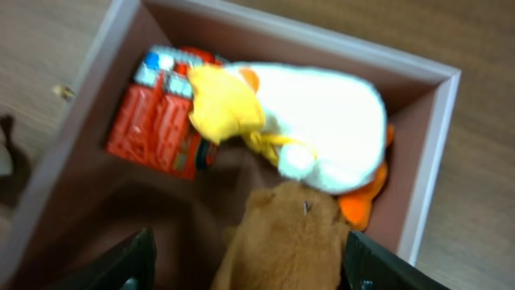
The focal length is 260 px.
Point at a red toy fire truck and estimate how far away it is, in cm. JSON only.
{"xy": [156, 140], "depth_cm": 15.2}
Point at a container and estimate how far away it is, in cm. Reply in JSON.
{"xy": [95, 196], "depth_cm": 18.0}
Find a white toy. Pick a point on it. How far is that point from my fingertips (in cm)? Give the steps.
Where the fingertips would meet: at (254, 240), depth ≈ 9.5 cm
White toy: at (304, 113), depth ≈ 15.0 cm
Ahead = object depth − fingertip depth = 15.0 − 9.5 = 5.5 cm
Right of the fingertips ≈ 2.9 cm
Down from the fingertips ≈ -5.3 cm
Distance = √(ahead² + right² + down²) = √(5.5² + 2.9² + (-5.3)²) = 8.2 cm
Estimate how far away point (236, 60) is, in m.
0.194
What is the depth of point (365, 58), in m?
0.141
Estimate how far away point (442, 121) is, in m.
0.131
